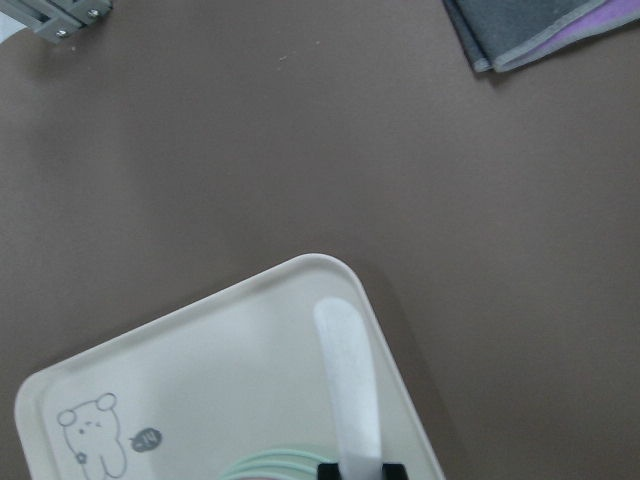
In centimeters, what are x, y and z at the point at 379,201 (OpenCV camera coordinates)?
(3.9, -2.5, 31.2)

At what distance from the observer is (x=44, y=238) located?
38.8cm

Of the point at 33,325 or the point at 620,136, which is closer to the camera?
the point at 620,136

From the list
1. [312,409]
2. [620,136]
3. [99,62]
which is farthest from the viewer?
[99,62]

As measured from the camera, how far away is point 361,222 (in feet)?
1.033

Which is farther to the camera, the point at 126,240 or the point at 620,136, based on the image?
the point at 126,240

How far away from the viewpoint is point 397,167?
12.21 inches

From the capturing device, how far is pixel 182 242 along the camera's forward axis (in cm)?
35.2

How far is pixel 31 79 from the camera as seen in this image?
0.399m

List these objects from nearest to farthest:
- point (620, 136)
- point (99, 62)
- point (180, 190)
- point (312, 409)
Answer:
1. point (620, 136)
2. point (312, 409)
3. point (180, 190)
4. point (99, 62)

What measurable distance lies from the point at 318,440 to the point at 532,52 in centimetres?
28.6

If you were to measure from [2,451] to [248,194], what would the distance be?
0.310 m

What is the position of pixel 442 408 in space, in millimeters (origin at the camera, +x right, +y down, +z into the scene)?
(77, 109, 295)

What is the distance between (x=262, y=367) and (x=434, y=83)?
0.747ft

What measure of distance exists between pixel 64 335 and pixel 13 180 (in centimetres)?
14.3

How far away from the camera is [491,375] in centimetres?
28.8

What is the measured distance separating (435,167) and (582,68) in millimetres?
105

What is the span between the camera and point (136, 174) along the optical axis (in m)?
0.366

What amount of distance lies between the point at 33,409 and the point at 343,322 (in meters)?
0.327

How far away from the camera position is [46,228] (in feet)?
1.273

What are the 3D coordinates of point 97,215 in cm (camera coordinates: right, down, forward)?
(-18.1, -1.9, 37.4)

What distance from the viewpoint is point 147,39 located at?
368mm
